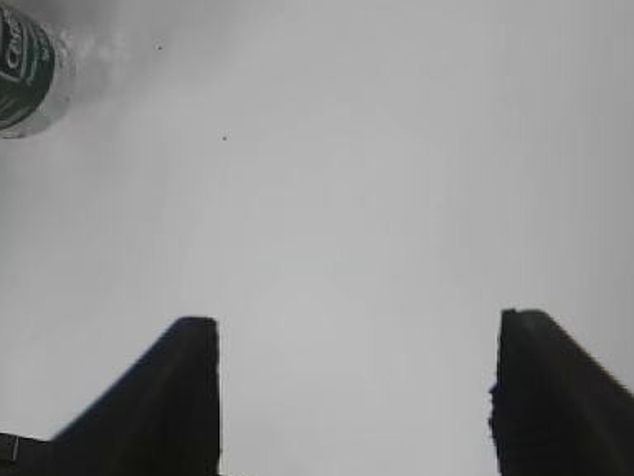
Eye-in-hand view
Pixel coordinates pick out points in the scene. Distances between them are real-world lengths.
Q: The point at (x=190, y=257) is how far from the point at (x=200, y=331)?
A: about 12.0 inches
Q: What's the z-distance of the point at (x=274, y=470) from the camera?
A: about 16.0 inches
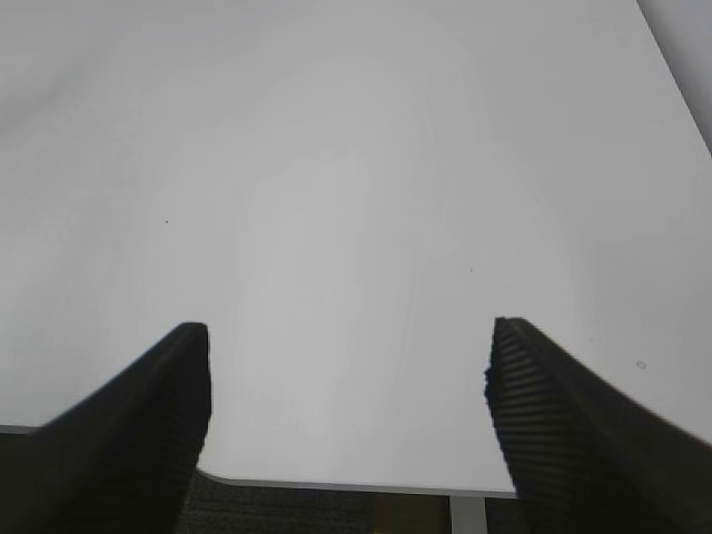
Q: The point at (x=51, y=366) is how far from the point at (x=674, y=236)?
A: about 18.3 inches
Q: What's the z-distance of the point at (x=674, y=236) from the camera?
A: about 17.2 inches
